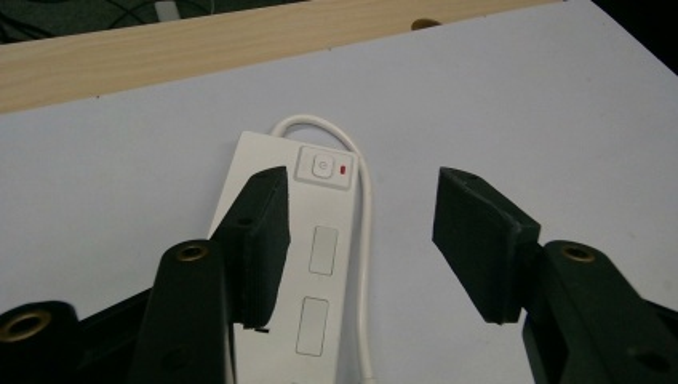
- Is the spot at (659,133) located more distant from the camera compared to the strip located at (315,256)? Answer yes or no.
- yes
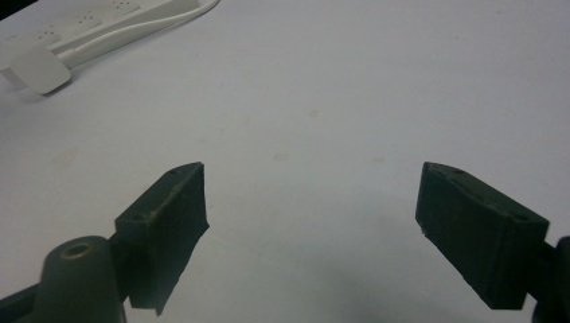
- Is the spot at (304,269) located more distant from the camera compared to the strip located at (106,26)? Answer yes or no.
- no
